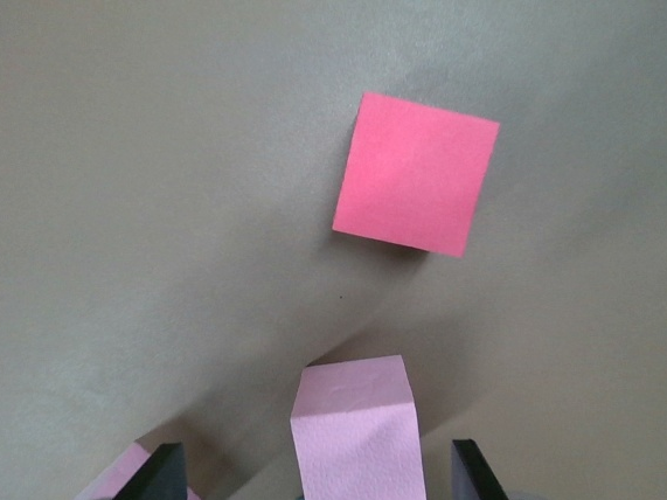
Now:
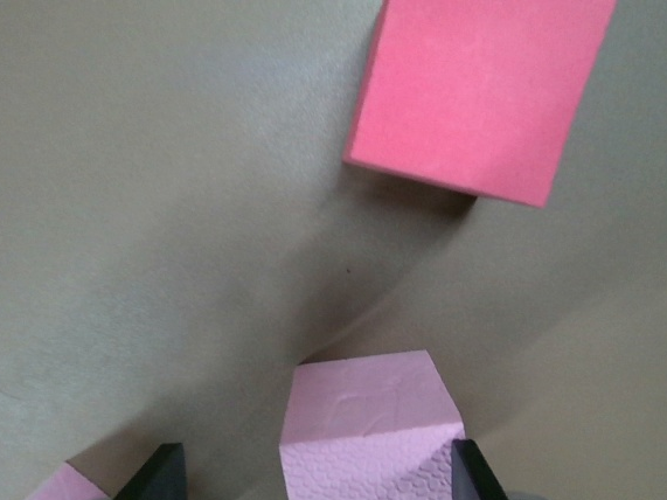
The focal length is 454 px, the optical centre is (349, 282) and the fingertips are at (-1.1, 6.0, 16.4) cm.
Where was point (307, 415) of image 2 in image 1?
[310, 400]
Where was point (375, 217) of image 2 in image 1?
[359, 260]
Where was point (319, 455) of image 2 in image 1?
[317, 425]
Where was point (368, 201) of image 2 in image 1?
[354, 248]
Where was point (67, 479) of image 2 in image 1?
[136, 454]
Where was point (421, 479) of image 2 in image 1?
[387, 442]
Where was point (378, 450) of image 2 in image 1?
[357, 422]
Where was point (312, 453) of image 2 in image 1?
[312, 424]
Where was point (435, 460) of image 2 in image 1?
[396, 429]
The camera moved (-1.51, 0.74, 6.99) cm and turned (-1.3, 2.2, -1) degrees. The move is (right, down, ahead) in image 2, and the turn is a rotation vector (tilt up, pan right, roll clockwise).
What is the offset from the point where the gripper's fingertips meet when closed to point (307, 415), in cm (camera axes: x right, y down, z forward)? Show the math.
In image 1: (310, 400)
Lens distortion: small
Corrected for the turn = (310, 400) rotated by (1.3, -2.2, 1) degrees = (291, 389)
Parallax in y = 389 - 415 = -26 px
Pixels from centre = 389 - 282 = 107 px
Depth = (focal length × move down - pixels from centre × move ahead) / parallax = (454 × 0.74 - 107 × 6.99) / (-26) = (335.96 - 747.93) / (-26) = -411.97 / (-26) = 15.8 cm
Right of the camera = (x - centre x) × depth / focal length = (307 - 349) × 15.8 / 454 = -1.5 cm
Down from the camera = (y - centre y) × depth / focal length = (415 - 282) × 15.8 / 454 = 4.6 cm
Offset = (right, down, depth) - fingertips = (-1.5, 4.6, 15.8) - (-1.1, 6.0, 16.4) = (-0.4, -1.4, -0.6) cm
Is that point where the fingertips would close? maybe
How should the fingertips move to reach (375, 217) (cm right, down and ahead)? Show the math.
In image 1: (359, 260)
Lens distortion: small
Corrected for the turn = (359, 260) rotated by (1.3, -2.2, 1) degrees = (342, 250)
Parallax in x = 342 - 375 = -33 px
Pixels from centre = 342 - 349 = -7 px
Depth = (focal length × move right - pixels from centre × move ahead) / parallax = (454 × (-1.51) - (-7) × 6.99) / (-33) = (-685.54 - (-48.93)) / (-33) = -636.61 / (-33) = 19.3 cm
Right of the camera = (x - centre x) × depth / focal length = (375 - 349) × 19.3 / 454 = 1.1 cm
Down from the camera = (y - centre y) × depth / focal length = (217 - 282) × 19.3 / 454 = -2.8 cm
Offset = (right, down, depth) - fingertips = (1.1, -2.8, 19.3) - (-1.1, 6.0, 16.4) = (2.2, -8.8, 2.9) cm
Is that point where the fingertips would close? no
